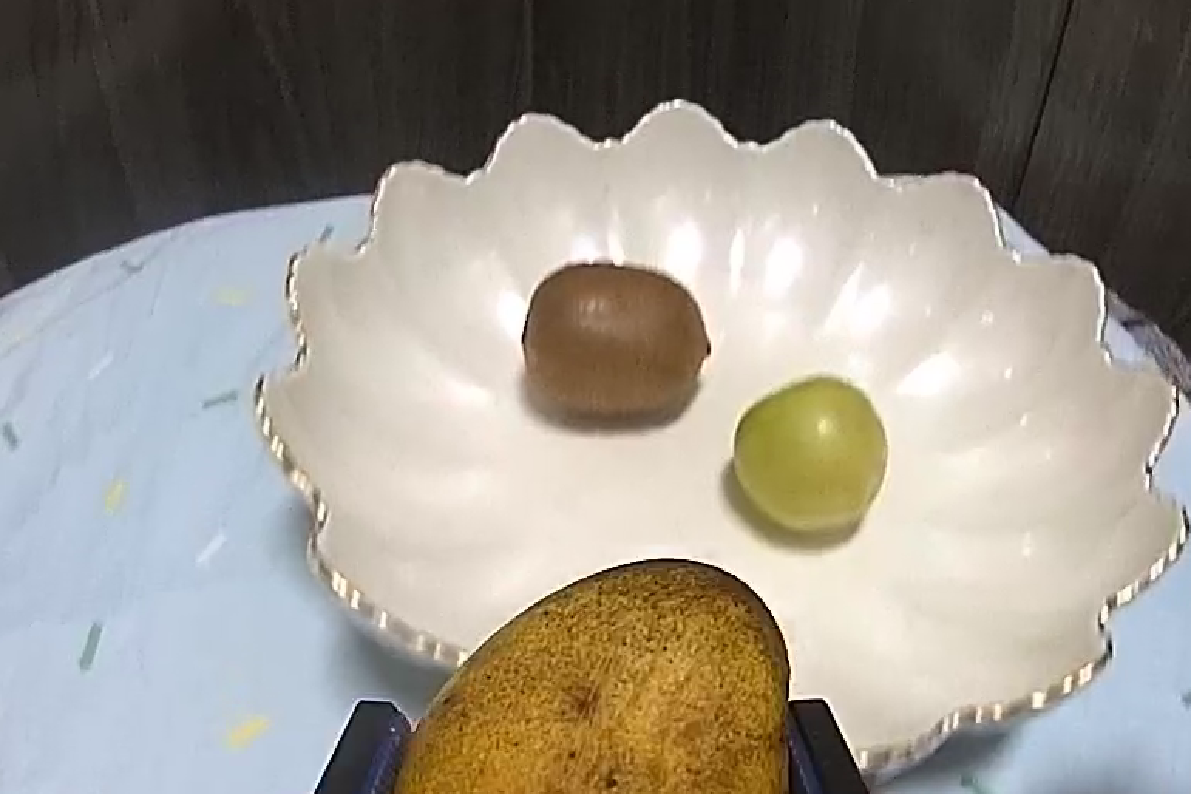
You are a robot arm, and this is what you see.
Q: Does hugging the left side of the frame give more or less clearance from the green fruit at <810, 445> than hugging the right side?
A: more
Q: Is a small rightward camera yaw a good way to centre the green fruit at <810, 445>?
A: yes
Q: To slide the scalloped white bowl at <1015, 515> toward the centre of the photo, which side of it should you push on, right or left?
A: right
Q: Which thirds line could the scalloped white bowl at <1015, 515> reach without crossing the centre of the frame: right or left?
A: right
